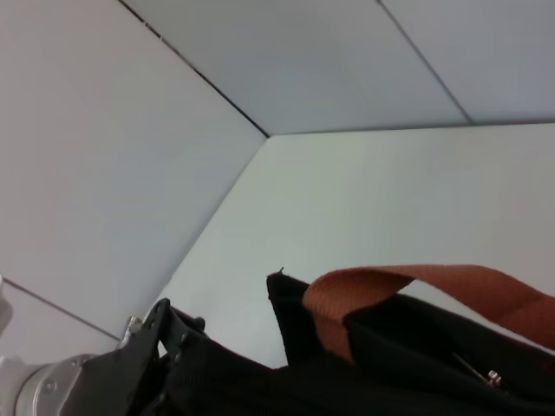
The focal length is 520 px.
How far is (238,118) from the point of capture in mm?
846

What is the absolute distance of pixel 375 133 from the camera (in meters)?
0.656

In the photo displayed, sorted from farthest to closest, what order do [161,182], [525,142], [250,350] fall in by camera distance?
[161,182]
[250,350]
[525,142]

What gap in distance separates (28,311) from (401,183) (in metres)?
0.525

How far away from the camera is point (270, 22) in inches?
22.15

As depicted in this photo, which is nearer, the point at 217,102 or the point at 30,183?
the point at 30,183

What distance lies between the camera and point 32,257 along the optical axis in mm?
715

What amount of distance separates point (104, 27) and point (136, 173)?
20.5cm

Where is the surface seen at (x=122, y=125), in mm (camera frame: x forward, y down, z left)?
(754, -120, 230)

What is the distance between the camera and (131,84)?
2.468 feet

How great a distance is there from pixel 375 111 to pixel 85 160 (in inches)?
15.92

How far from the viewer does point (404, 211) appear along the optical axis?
1.749ft

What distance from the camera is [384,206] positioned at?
0.558 metres

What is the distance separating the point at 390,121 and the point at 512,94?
6.68 inches

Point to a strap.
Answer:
[368,288]

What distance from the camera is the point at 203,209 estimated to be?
840 mm

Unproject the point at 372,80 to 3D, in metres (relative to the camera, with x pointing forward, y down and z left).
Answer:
(0.555, -0.136, -0.094)

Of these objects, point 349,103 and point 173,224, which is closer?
point 349,103
